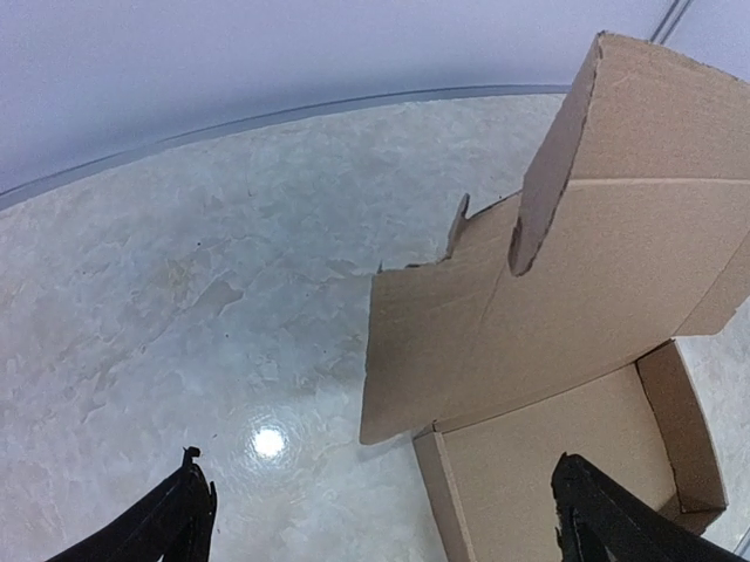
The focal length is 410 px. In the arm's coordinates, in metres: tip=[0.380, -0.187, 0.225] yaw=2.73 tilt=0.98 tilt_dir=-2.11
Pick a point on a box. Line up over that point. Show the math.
Box: pixel (524, 345)
Going straight down, the gripper lands at: (326, 490)
Offset right in the picture ≈ 0.101 m
Offset up in the picture ≈ 0.074 m
Picture right, in the arm's axes = (cos(yaw), sin(yaw)) = (cos(2.73), sin(2.73)) = (-0.916, 0.400)
Picture up, in the arm's axes = (-sin(yaw), cos(yaw)) = (-0.400, -0.916)
Move = offset right · picture right + offset up · picture up = 0.101 · (-0.916, 0.400) + 0.074 · (-0.400, -0.916) = (-0.122, -0.027) m
Target = tip + move = (0.380, -0.187) + (-0.122, -0.027) = (0.258, -0.214) m
Length of the move = √((-0.122)² + (-0.027)²) = 0.125 m
Lined up before moving (within 0.02 m)? 0.125 ≥ 0.02, so no
